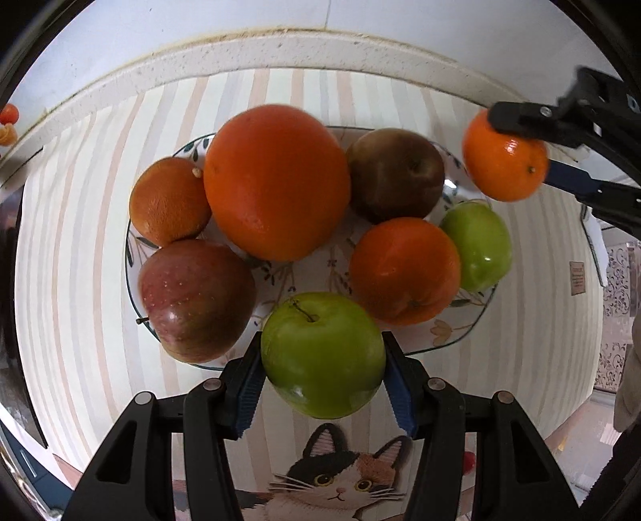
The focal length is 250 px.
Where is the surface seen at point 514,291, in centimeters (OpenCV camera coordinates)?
(19.3, 2.0, 19.1)

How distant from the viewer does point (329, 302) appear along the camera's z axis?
0.095 m

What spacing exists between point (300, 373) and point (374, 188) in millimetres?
97

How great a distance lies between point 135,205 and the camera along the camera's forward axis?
10.2cm

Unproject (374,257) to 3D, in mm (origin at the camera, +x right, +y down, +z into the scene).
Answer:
(25, -7, 116)

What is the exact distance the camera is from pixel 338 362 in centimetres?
8.1

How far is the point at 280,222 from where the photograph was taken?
0.103 m

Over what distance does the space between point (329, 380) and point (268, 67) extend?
27.0 centimetres

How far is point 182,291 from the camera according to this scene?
95 mm

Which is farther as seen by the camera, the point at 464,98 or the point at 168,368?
the point at 464,98

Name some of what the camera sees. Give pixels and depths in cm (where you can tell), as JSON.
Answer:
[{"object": "big orange", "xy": [276, 183], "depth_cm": 9.6}, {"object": "striped cloth", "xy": [80, 240]}, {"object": "mandarin", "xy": [506, 157], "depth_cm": 9.2}, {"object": "green apple", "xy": [322, 354], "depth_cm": 8.1}, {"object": "small orange", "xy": [168, 201], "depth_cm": 10.5}, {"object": "dark apple", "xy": [394, 174], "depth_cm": 11.8}]

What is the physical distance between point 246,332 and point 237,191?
0.090 meters

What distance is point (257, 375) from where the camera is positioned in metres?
0.087

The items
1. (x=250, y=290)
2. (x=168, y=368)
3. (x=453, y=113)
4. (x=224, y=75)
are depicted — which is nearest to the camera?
(x=250, y=290)

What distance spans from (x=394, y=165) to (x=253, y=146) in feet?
0.233

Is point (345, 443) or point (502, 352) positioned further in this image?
point (502, 352)

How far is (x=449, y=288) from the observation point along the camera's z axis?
11.5cm

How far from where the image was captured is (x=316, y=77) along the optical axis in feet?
0.610
